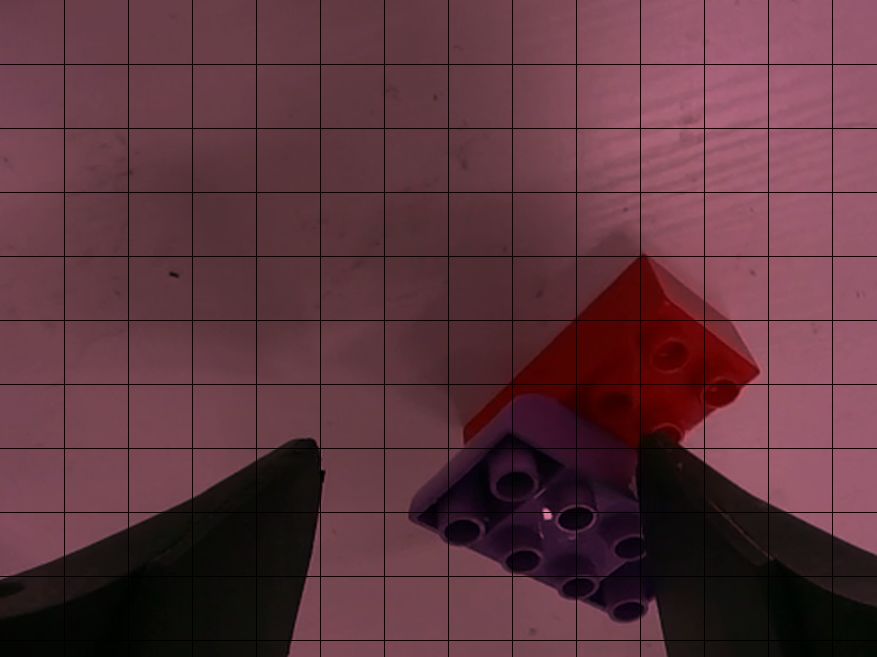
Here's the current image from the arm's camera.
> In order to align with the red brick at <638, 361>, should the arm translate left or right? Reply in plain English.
In this image, the red brick at <638, 361> sits on the gripper's right.
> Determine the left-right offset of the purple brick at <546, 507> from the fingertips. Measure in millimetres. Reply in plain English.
Laterally, the purple brick at <546, 507> lies away from the gripper tips by 14 mm to the right.
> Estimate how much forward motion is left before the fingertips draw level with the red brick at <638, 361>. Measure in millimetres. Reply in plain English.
Along the gripper's pointing direction, the red brick at <638, 361> lies ahead of the fingertips by 12 mm.
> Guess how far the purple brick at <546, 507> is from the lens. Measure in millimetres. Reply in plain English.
The distance from the camera to the purple brick at <546, 507> is 148 mm.
